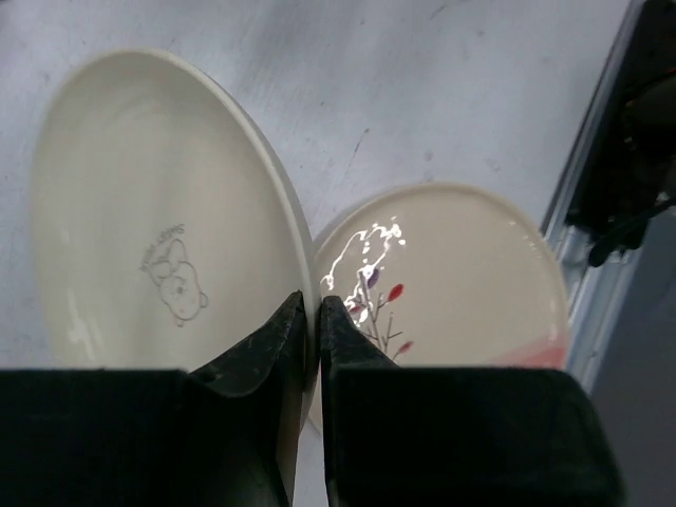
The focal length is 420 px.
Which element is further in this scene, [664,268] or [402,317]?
[664,268]

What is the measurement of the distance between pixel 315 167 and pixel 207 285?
132 millimetres

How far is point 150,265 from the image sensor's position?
176mm

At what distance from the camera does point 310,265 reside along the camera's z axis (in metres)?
0.15

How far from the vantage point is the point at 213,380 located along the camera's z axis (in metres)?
0.07

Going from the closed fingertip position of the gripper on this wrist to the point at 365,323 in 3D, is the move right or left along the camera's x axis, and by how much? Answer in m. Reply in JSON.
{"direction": "right", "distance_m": 0.030}

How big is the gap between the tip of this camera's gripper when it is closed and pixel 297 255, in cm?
1.9

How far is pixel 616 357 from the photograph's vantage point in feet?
1.11

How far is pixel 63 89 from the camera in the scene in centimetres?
17.0

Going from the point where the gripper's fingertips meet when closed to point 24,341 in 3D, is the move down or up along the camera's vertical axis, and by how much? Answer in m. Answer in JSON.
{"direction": "down", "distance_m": 0.032}

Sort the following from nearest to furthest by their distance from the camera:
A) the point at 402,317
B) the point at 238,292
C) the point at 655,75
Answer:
the point at 238,292 < the point at 402,317 < the point at 655,75

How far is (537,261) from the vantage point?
31.0 cm

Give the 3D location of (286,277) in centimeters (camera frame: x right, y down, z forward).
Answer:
(-1.6, 0.7, 15.5)

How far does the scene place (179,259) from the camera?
0.17 m

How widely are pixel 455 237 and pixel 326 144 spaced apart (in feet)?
0.37

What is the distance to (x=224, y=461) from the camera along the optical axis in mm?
50

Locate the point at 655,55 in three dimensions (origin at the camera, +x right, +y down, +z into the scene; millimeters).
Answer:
(258, -160, 326)

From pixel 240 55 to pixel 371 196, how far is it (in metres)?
0.12

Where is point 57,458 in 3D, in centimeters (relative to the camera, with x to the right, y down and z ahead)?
(-2.0, 1.5, 3.0)

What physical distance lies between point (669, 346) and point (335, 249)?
30.9 cm

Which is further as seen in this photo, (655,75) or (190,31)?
(655,75)

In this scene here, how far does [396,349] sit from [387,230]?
82mm

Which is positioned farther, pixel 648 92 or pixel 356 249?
pixel 648 92

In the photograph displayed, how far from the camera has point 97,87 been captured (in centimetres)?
16.5

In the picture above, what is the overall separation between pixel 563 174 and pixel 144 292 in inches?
12.15

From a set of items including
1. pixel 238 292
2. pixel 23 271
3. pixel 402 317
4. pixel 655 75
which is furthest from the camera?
pixel 655 75

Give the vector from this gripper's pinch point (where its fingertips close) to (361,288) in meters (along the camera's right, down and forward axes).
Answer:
(0.027, 0.004, 0.132)
